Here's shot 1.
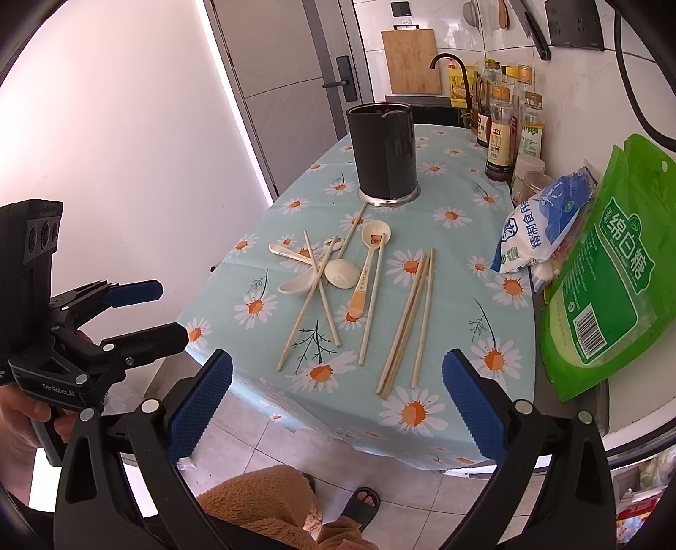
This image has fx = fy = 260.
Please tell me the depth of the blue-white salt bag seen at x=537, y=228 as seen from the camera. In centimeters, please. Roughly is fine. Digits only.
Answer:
25
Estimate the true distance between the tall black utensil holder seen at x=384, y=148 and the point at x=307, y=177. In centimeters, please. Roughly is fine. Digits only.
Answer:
26
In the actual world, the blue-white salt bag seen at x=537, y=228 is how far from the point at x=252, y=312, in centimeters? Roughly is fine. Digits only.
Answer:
39
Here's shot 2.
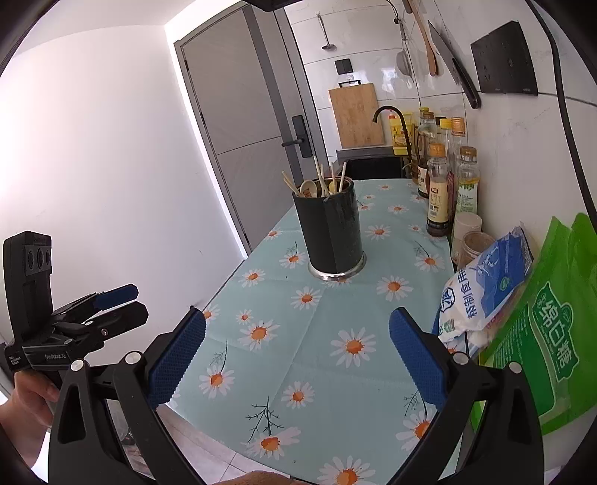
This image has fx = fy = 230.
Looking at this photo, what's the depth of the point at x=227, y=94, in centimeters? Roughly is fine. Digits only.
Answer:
129
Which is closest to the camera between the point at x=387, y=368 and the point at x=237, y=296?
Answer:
point at x=387, y=368
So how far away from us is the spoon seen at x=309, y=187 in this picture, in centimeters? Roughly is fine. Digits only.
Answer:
43
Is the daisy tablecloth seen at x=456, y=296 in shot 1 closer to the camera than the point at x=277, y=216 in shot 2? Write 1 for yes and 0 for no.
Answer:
1
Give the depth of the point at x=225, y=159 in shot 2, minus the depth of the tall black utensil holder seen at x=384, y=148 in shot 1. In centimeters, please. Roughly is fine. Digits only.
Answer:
127
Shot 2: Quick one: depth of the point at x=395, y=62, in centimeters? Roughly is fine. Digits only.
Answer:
83
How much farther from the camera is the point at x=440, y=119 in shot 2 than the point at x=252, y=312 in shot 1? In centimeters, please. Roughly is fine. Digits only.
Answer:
9
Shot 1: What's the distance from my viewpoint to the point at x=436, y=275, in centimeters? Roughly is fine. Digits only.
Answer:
31
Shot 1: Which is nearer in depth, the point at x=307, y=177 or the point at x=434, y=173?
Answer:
point at x=434, y=173
